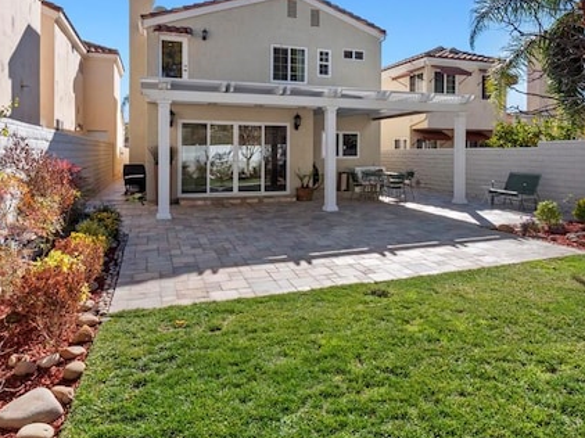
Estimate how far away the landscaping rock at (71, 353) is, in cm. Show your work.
Endpoints: (59, 355), (86, 349)
Actual size ≈ 29.8 cm
Size in the image = √((86 - 59)² + (355 - 349)²) = 28 px
Focal length ≈ 430 px
Distance = focal length · actual size / size in the image = 430 · 29.8 / 28 = 457.6 cm
